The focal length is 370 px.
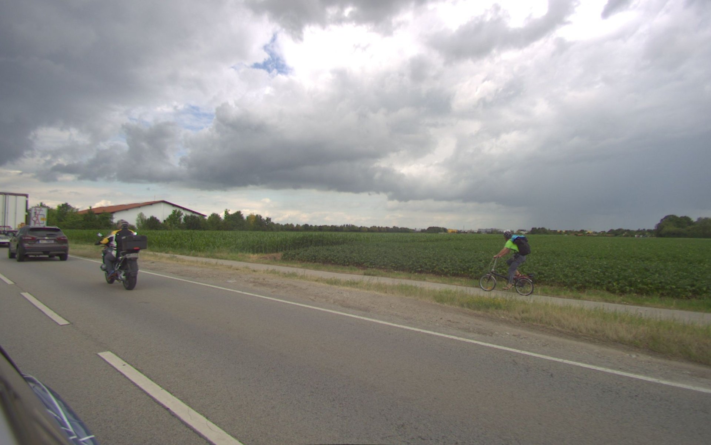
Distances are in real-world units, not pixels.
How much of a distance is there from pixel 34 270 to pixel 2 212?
759 inches

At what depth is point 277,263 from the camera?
1954 centimetres

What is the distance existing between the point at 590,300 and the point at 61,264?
2016cm

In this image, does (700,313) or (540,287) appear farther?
(540,287)

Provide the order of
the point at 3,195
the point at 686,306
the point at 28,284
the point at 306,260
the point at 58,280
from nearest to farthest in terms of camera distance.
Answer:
the point at 686,306 < the point at 28,284 < the point at 58,280 < the point at 306,260 < the point at 3,195

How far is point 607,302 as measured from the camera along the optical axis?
946 centimetres

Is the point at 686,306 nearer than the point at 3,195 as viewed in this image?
Yes

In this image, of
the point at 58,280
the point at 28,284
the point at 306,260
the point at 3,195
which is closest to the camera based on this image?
the point at 28,284

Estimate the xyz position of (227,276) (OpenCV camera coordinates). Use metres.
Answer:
(-4.00, 1.74, 12.07)

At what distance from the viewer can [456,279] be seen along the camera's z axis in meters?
13.2

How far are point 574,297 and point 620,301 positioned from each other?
3.27 ft

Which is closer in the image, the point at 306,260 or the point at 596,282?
the point at 596,282

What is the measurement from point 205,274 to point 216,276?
2.76 ft

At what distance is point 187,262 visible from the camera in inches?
664

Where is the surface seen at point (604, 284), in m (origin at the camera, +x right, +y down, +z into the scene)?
(7.38, 1.79, 10.71)

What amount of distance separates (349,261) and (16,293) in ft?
38.5

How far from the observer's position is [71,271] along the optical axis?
13.1 metres

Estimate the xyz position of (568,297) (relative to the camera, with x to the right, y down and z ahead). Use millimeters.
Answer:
(5941, 2027, 10064)

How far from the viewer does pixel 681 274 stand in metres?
10.4

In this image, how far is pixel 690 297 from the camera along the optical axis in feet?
31.3

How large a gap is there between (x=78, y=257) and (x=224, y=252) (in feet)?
25.8

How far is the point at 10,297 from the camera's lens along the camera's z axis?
7830 mm

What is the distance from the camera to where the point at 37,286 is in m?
9.38
